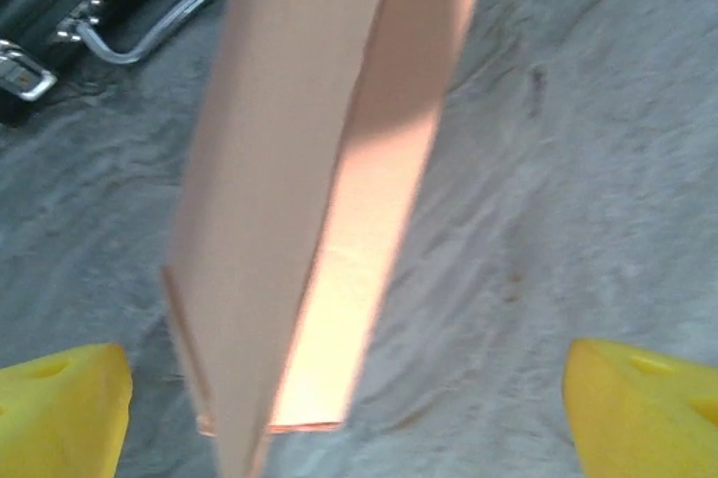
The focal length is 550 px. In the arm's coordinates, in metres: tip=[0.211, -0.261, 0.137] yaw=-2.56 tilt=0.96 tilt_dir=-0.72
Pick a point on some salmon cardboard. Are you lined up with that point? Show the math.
Salmon cardboard: at (336, 62)
Where the gripper would land if lowered vertically: (465, 408)
Gap right in the picture ≈ 0.001 m
Gap up in the picture ≈ 0.062 m
Picture right, in the arm's axes = (cos(yaw), sin(yaw)) = (cos(-2.56), sin(-2.56)) = (-0.836, -0.549)
Picture up, in the arm's axes = (-sin(yaw), cos(yaw)) = (0.549, -0.836)
Move = gap right × picture right + gap up × picture up = 0.001 × (-0.836, -0.549) + 0.062 × (0.549, -0.836) = (0.033, -0.052) m
New position = tip + move = (0.211, -0.261) + (0.033, -0.052) = (0.244, -0.313) m
Length of the move = √(0.033² + (-0.052)²) = 0.062 m
Lined up (within 0.02 m)? 0.062 ≥ 0.02, so no
